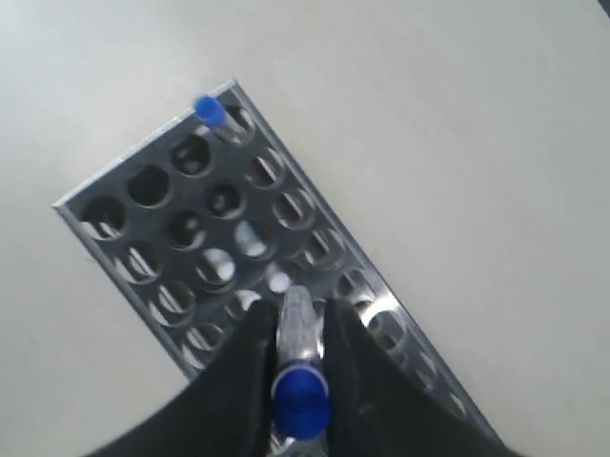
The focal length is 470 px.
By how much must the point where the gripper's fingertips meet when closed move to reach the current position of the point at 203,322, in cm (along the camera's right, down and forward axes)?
(-4.9, 2.5, 11.5)

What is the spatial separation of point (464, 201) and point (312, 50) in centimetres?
16.0

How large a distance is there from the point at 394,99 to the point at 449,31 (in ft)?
0.233

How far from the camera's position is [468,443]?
63mm

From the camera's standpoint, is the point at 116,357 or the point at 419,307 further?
the point at 419,307

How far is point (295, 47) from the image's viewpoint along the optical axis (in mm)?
341

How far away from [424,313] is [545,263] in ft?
0.345

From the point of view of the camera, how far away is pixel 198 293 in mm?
235

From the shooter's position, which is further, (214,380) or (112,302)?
(112,302)

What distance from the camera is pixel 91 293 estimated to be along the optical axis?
0.304 m

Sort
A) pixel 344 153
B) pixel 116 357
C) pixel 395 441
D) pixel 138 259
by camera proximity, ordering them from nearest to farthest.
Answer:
pixel 395 441
pixel 138 259
pixel 116 357
pixel 344 153

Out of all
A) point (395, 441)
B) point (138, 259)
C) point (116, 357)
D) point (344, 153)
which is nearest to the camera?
point (395, 441)

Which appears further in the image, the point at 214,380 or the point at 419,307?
the point at 419,307

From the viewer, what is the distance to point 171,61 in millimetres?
324

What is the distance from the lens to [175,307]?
0.234 metres

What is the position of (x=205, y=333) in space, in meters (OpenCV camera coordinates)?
(-0.049, 0.062, 0.235)

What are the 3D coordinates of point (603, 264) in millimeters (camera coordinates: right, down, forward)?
(235, 43, 371)

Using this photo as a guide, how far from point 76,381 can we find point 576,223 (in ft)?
1.232

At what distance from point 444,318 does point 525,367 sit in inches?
2.86

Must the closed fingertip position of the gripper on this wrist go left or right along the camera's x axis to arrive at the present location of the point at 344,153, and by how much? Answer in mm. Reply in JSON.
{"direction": "right", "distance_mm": 30}

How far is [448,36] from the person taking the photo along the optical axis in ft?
1.191

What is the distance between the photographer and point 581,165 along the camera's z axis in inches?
14.78

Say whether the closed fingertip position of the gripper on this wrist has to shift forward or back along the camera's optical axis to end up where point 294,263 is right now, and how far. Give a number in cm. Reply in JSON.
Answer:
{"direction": "forward", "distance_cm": 12.4}

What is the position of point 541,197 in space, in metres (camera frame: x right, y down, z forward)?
(0.185, -0.009, 0.368)

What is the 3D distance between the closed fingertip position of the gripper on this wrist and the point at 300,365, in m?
0.018

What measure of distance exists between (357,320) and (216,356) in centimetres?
3.3

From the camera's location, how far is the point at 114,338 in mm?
304
